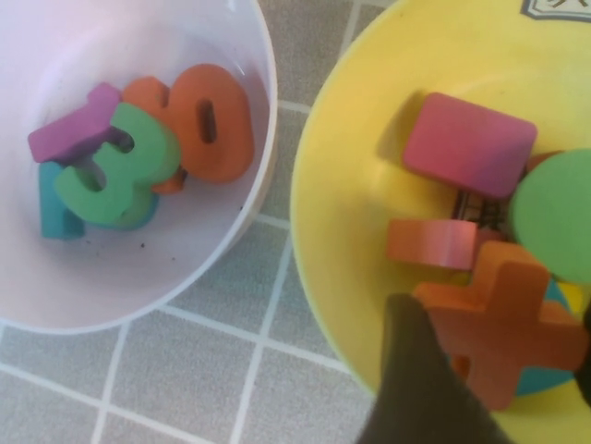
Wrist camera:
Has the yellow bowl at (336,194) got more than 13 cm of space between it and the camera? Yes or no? Yes
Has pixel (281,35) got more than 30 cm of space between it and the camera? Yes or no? No
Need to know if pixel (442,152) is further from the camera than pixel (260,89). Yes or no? No
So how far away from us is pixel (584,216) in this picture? Approx. 14.1 cm
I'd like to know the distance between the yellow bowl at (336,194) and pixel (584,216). Approx. 6.4 cm
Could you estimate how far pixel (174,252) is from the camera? Approx. 19.2 cm
